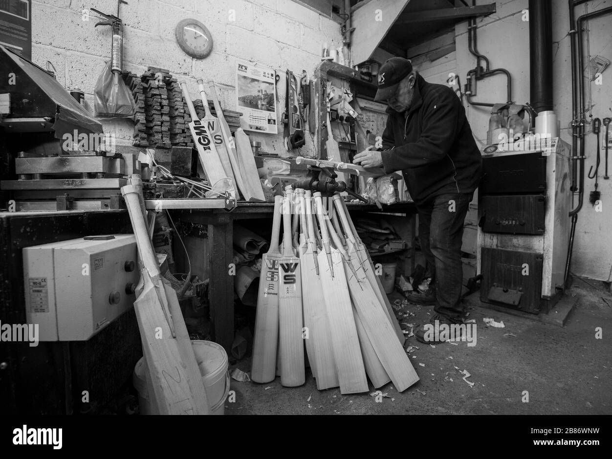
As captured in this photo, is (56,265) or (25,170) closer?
(56,265)

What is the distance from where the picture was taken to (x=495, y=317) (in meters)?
2.27

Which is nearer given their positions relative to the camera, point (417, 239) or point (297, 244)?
point (297, 244)

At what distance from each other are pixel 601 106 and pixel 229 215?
3.49 meters

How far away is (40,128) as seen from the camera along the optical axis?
132 centimetres

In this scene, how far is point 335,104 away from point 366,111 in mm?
705

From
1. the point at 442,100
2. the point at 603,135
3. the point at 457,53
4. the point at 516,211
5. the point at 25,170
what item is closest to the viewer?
the point at 25,170

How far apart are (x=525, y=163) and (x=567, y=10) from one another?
2.00 meters

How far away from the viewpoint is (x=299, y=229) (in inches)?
74.9

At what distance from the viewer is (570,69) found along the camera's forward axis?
9.36 feet

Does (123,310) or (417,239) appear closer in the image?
(123,310)

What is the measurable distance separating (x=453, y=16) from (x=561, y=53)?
1219mm

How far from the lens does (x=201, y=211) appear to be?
5.34ft

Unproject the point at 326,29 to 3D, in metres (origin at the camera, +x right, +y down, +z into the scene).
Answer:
(0.24, -2.32, 3.38)

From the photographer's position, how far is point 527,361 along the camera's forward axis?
5.51 feet

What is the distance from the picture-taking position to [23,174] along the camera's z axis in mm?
1311

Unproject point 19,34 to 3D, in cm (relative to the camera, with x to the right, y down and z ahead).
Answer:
(-178, -121, 182)

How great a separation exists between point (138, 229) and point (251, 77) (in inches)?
85.0

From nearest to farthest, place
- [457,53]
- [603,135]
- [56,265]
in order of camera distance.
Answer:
1. [56,265]
2. [603,135]
3. [457,53]

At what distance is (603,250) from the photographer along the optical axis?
2.73 meters

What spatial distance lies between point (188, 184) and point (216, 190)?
0.59 ft

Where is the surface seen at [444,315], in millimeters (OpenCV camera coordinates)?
(976, 609, 2065)

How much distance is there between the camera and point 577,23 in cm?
278
